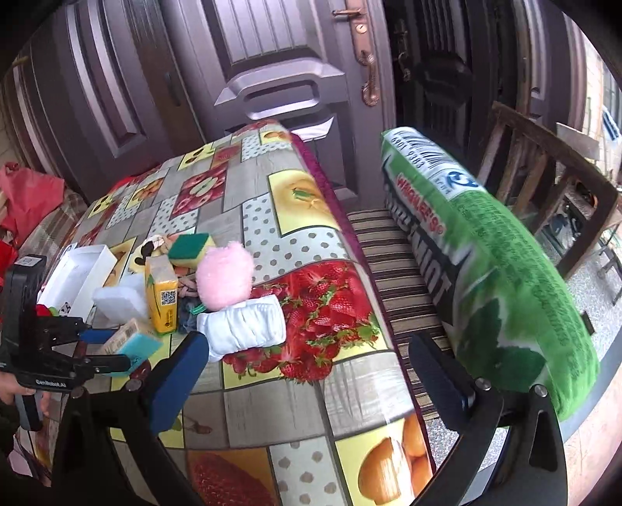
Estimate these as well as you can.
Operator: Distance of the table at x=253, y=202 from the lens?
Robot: 34.6 cm.
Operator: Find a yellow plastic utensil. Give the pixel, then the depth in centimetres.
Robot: I can't answer that: there isn't a yellow plastic utensil in the photo.
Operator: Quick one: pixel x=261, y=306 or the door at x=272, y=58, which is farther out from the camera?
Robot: The door at x=272, y=58.
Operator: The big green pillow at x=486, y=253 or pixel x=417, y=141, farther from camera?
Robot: Pixel x=417, y=141.
